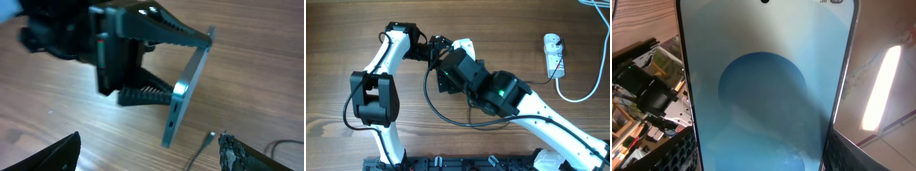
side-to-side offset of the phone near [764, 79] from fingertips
Roughly 0.2 cm right.
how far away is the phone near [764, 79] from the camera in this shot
Depth: 7.8 cm.
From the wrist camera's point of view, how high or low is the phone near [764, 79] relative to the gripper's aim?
Moving 3.6 cm up aligns it.
